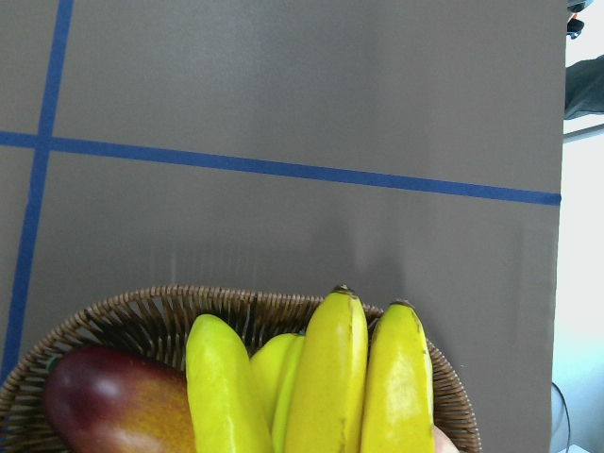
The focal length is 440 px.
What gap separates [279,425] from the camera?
245mm

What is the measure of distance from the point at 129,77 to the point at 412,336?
267 millimetres

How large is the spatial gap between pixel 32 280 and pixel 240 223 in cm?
14.9

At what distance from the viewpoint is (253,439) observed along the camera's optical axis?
0.232m

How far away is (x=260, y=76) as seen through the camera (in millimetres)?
335

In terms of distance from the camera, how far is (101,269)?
12.22 inches

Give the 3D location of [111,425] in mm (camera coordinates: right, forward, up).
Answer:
(-106, 242, -111)

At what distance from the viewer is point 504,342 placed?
13.73 inches

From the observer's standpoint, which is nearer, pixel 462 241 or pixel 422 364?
pixel 422 364

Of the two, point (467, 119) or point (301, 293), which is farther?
point (467, 119)

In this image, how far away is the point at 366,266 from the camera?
13.26 inches

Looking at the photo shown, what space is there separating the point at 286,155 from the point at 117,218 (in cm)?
13.2

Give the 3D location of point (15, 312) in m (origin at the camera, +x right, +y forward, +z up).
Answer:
(-0.199, 0.301, -0.061)

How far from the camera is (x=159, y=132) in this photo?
0.322 meters

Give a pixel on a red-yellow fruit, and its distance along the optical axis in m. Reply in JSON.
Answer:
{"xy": [98, 397], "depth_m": 0.244}

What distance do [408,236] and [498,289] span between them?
0.284 ft

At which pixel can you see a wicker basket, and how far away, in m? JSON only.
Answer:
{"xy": [142, 311], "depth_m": 0.283}

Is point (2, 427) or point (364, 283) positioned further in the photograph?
point (364, 283)

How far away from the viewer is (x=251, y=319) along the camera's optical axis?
297mm
